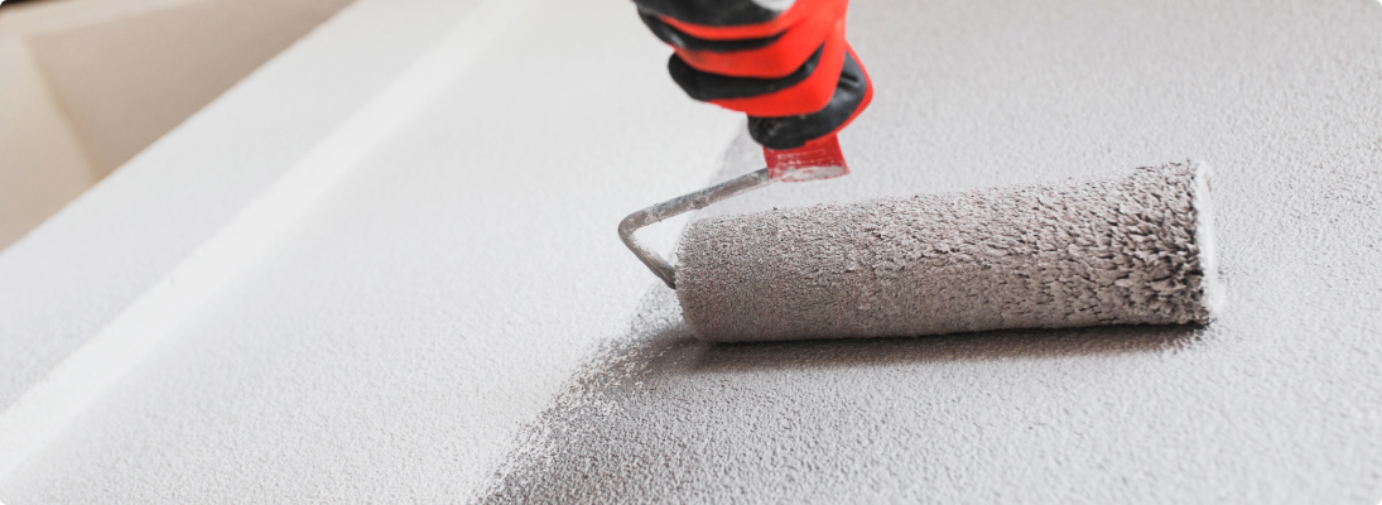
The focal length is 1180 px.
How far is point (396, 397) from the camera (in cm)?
59.8
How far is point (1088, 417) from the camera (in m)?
0.47
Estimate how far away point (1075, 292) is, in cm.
48.8
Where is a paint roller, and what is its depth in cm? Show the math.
Location: (947, 258)
Endpoints: (653, 270), (1212, 245)
Span in the image = sqrt((1212 - 653)**2 + (270 - 245)**2) = 560 px
True span ~ 24.0 cm
Depth = focal length * true span / span in the image = 1180 * 24.0 / 560 = 50.6 cm
